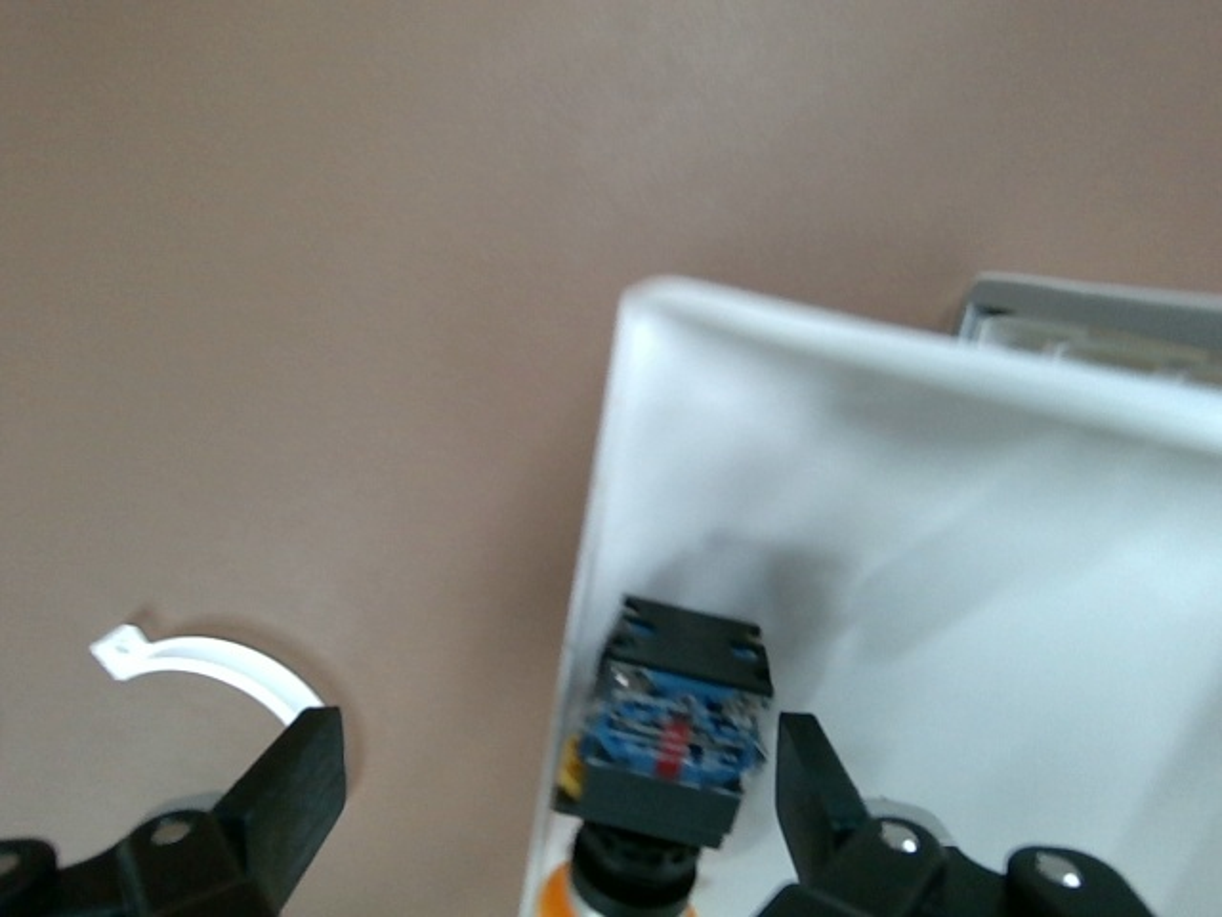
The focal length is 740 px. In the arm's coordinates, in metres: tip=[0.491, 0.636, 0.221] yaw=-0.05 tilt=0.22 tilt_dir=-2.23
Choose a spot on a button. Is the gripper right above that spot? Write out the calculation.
Button: at (667, 734)
Where the gripper would land: (586, 662)
Error right in the image ≈ 0.022 m
Error up in the image ≈ 0.001 m
Image right, in the arm's axes = (cos(yaw), sin(yaw)) = (cos(-0.05), sin(-0.05)) = (0.999, -0.050)
Image up, in the arm's axes = (-sin(yaw), cos(yaw)) = (0.050, 0.999)
Move = error right · image right + error up · image up = 0.022 · (0.999, -0.050) + 0.001 · (0.050, 0.999) = (0.022, 0.000) m
Goal = tip + move = (0.491, 0.636) + (0.022, 0.000) = (0.513, 0.636) m
Distance to move = √(0.022² + 0.000²) = 0.022 m
Lined up (within 0.02 m)? 0.022 ≥ 0.02, so no
